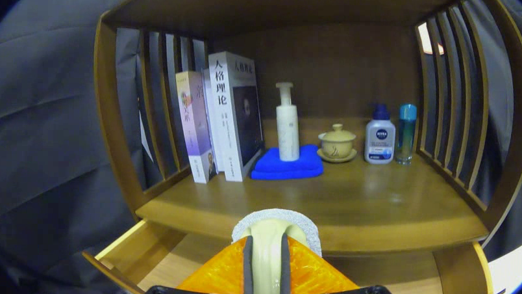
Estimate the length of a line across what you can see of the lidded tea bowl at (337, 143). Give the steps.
Real size ≈ 7.0 cm
Edges: (320, 143), (354, 143)
Apparent size = 354 − 320 = 34 px
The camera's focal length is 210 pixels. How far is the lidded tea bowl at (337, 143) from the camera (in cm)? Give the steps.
Depth = focal length × real size / apparent size = 210 × 7.0 / 34 = 43.2 cm
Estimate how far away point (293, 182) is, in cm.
37.1
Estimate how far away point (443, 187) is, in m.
0.272
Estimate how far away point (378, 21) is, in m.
0.352
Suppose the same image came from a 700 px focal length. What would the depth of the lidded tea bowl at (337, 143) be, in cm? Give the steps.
Depth = focal length × real size / apparent size = 700 × 7.0 / 34 = 144.1 cm
